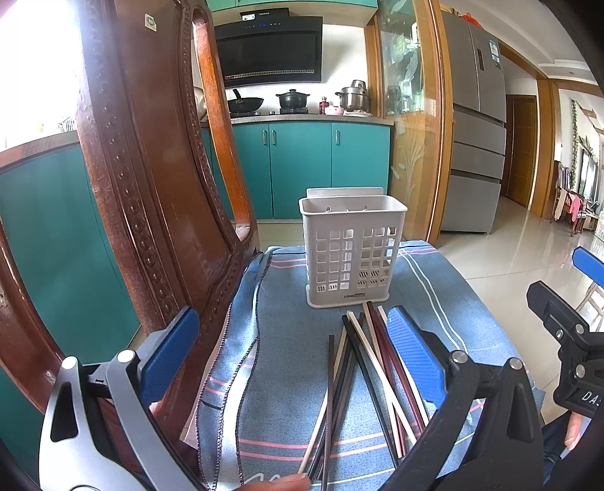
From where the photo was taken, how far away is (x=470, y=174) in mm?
1278

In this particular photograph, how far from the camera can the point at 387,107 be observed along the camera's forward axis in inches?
56.21

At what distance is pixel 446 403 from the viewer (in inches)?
1.74

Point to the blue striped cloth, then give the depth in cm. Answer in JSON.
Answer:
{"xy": [433, 302], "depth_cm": 31.4}

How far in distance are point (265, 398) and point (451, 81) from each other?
1499mm

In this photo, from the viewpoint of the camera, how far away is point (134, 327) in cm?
69.6

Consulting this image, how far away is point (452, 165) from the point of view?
127.3 cm

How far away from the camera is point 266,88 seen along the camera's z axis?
63.89 inches

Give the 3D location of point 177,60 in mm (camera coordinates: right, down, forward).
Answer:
(-137, -220, 186)

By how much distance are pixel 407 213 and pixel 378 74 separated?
121.1 cm

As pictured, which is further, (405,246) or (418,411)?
(405,246)

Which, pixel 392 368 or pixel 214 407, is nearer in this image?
pixel 214 407

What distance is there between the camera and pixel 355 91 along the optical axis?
150.8cm

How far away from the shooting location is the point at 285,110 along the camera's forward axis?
1.516 m

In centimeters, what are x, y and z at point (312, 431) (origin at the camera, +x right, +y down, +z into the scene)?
(2.0, 18.4, 17.2)

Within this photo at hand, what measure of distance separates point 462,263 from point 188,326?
1541 mm

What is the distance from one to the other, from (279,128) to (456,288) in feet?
4.569

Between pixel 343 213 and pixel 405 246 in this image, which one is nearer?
pixel 343 213

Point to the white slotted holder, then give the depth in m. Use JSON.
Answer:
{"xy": [352, 249], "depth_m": 0.298}
